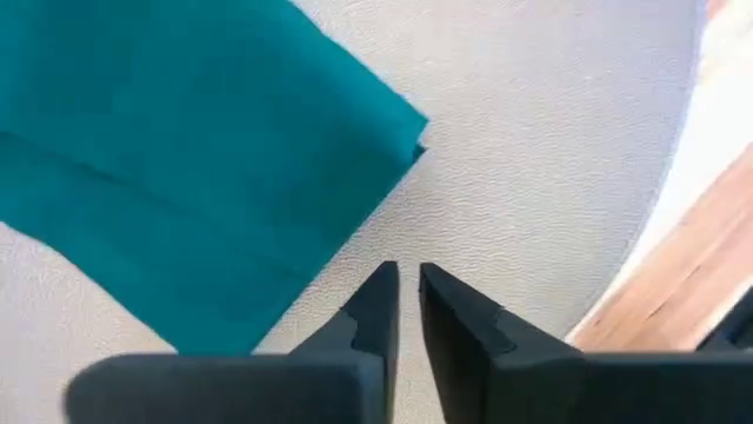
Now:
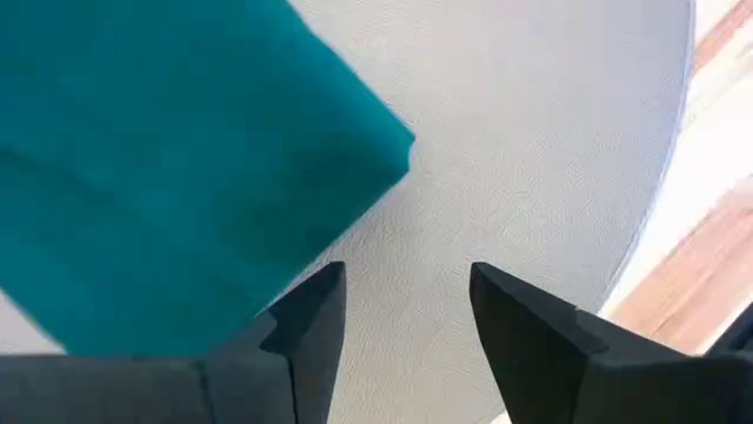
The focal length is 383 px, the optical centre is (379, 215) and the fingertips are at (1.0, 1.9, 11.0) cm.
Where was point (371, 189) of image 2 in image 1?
[386, 180]
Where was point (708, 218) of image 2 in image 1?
[734, 166]
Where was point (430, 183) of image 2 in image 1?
[444, 153]
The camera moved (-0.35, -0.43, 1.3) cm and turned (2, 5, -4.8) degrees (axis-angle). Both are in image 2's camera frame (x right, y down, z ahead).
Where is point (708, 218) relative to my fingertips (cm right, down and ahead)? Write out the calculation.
Match in image 1: (734, 166)
Lens distortion: small
With the camera's turn undone = (734, 166) rotated by (-2, -5, 4.8) degrees = (678, 209)
Shift in x = 678 - 708 = -30 px
Pixels from centre = 678 - 379 = 299 px
Depth = (focal length * move right - pixels from centre * move ahead) / shift = (383 * (-0.35) - 299 * 1.3) / (-30) = (-134.05 - 388.7) / (-30) = -522.75 / (-30) = 17.4 cm
Right of the camera ≈ 15.2 cm
Down from the camera ≈ 0.1 cm
From the fingertips = (right, down, depth) - fingertips = (15.2, 0.1, 17.4) - (1.0, 1.9, 11.0) = (14.2, -1.8, 6.4) cm
Would the fingertips close on that exact spot? no
